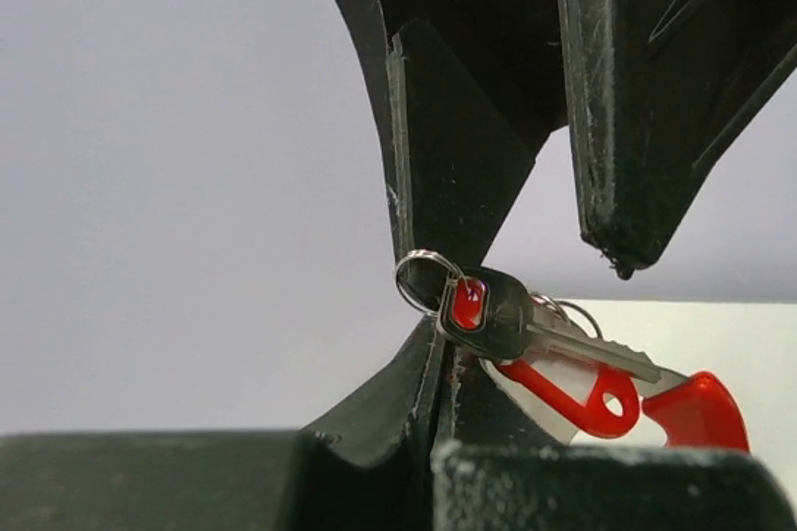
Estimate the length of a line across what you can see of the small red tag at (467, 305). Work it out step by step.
Actual size: about 1.2 cm
Opposite edges: (465, 329), (471, 279)
Size in the image = sqrt((471 - 465)^2 + (329 - 279)^2) = 50 px
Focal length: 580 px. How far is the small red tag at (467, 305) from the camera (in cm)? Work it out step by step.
Distance from the camera = focal length * actual size / size in the image = 580 * 1.2 / 50 = 13.9 cm
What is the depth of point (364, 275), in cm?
90.5
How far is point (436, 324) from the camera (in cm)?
13.0
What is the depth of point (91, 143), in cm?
63.7
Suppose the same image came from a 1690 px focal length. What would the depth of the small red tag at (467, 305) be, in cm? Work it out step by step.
Distance from the camera = focal length * actual size / size in the image = 1690 * 1.2 / 50 = 40.6 cm
